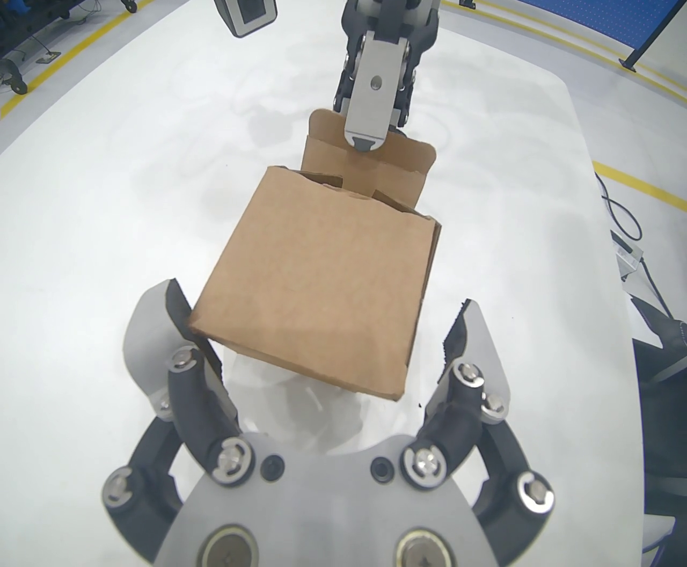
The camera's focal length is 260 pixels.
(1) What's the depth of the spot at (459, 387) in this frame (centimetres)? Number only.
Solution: 7.8
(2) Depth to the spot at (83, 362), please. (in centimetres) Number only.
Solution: 15.1
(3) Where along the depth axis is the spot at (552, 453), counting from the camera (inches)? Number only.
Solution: 6.3
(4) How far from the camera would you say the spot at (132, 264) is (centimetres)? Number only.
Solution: 18.0
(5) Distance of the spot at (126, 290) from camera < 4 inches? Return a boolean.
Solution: false
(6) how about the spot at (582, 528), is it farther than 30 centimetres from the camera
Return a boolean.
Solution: false
